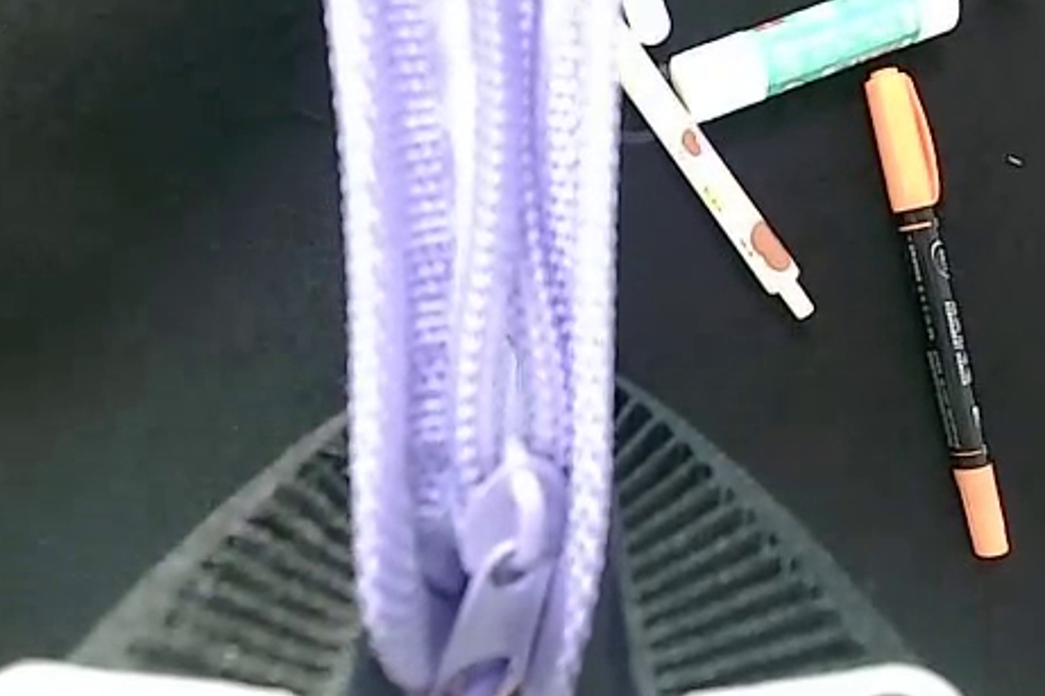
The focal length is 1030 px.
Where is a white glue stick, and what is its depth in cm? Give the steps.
Location: (821, 41)
Endpoints: (806, 11), (830, 77)
Apparent size = √((830 − 806)² + (77 − 11)²) = 70 px
Real size ≈ 1.9 cm
Distance = focal length × real size ÷ apparent size = 1030 × 1.9 ÷ 70 = 28.0 cm
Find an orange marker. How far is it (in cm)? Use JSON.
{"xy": [939, 316], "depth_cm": 28.9}
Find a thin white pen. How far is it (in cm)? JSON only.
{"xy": [717, 175], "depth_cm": 28.4}
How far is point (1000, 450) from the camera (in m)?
0.294
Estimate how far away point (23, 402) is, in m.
0.266
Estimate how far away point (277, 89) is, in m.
0.277
